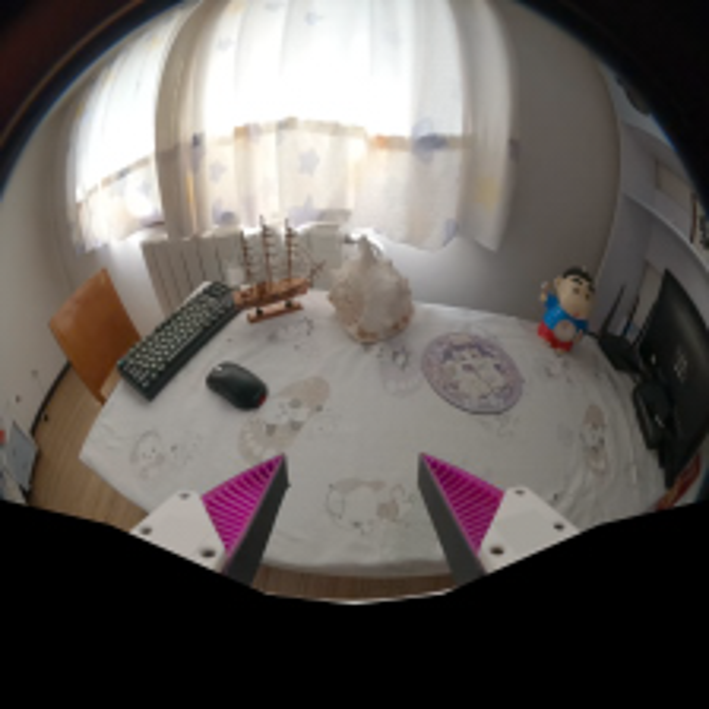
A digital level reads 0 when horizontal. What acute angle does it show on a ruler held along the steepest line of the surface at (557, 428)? 0 deg.
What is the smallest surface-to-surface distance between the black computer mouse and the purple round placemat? 29 cm.
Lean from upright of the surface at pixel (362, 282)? 33 deg.
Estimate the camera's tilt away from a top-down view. 45 deg.
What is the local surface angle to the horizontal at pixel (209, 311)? 7 deg.
